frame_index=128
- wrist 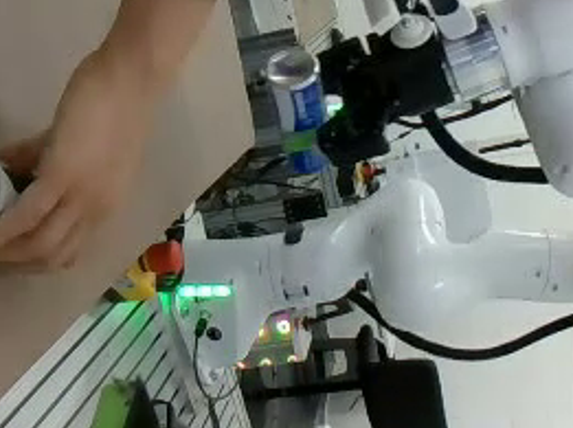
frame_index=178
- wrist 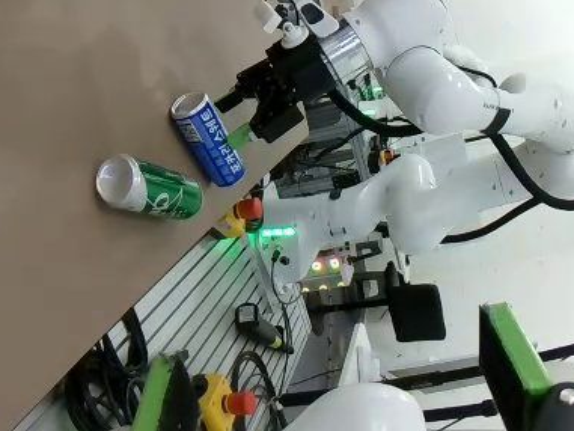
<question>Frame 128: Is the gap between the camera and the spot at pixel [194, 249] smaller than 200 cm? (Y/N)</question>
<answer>Y.</answer>
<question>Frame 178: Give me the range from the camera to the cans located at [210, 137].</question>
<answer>Approx. 68.9 cm.</answer>
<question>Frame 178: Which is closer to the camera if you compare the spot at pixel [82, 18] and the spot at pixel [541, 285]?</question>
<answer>The spot at pixel [82, 18].</answer>
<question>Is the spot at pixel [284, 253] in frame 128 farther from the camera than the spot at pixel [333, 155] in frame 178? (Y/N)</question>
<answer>N.</answer>
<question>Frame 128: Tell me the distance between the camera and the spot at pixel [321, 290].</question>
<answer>Approx. 115.0 cm.</answer>
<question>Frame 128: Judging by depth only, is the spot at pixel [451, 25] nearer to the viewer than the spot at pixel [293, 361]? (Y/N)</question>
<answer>Y.</answer>
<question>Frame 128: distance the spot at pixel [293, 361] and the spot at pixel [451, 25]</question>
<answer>Approx. 359.8 cm.</answer>
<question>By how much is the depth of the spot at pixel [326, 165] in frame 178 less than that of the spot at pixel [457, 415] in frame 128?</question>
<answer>97.1 cm.</answer>
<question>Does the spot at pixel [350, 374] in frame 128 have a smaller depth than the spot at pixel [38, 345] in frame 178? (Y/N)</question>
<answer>N.</answer>
